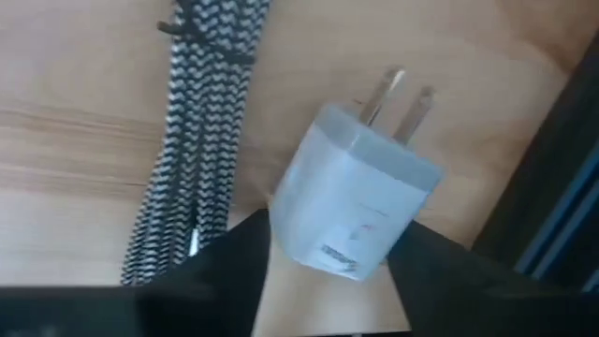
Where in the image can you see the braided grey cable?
(202, 122)

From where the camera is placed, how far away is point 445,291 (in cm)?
7.0

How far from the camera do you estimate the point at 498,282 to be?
0.057 m

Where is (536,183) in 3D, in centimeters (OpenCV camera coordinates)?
(9.1, 0.6, 11.4)

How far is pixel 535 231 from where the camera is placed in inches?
4.57

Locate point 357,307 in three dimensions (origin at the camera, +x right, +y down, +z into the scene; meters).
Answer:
(0.028, 0.063, 0.137)

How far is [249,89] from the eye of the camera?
0.241 ft

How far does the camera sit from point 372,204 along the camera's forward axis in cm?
7.4

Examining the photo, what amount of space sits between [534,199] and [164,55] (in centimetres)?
13.5

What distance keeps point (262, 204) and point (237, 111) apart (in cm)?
3.5

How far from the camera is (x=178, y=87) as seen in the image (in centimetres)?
6.5

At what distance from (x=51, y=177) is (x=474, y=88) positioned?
0.407 ft

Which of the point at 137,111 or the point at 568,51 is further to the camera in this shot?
the point at 568,51

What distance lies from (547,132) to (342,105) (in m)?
0.083

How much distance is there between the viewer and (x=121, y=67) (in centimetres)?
6.4

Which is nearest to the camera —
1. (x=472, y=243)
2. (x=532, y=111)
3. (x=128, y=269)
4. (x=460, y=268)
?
(x=460, y=268)

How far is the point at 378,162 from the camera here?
0.231 ft

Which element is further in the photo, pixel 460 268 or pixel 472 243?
pixel 472 243
